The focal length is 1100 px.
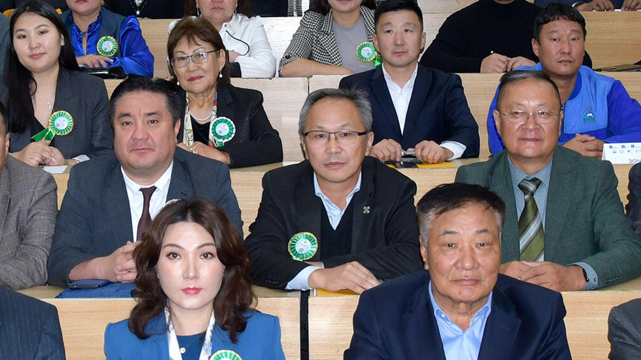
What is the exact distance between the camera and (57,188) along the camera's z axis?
11.2 ft

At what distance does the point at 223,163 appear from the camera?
3303 millimetres

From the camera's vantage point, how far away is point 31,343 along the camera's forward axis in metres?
2.27

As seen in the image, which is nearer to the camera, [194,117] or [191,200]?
[191,200]

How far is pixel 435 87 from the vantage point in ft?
13.7

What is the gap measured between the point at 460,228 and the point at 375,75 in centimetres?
210

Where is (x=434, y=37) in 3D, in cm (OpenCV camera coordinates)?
(56, -70, 541)

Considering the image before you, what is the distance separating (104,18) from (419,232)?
2695 millimetres

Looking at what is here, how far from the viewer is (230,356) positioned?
218 cm

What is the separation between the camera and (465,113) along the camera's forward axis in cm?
411

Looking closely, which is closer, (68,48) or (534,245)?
(534,245)

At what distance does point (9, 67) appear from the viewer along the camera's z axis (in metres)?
3.95

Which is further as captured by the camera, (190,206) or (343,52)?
(343,52)

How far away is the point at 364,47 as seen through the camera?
14.6 ft

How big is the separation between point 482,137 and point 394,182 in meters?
1.51

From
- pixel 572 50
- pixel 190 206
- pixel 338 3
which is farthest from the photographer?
pixel 338 3

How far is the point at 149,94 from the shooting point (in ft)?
10.2

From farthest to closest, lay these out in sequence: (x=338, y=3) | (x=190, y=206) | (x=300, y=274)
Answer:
(x=338, y=3)
(x=300, y=274)
(x=190, y=206)

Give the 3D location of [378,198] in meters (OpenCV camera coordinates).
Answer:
(0.17, 0.05, 3.10)

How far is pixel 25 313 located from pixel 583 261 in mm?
1369

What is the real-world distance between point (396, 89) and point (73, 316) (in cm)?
201

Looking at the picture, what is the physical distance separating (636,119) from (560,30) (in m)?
0.44

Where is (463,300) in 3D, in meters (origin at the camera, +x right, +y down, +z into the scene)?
(0.29, 0.24, 2.18)
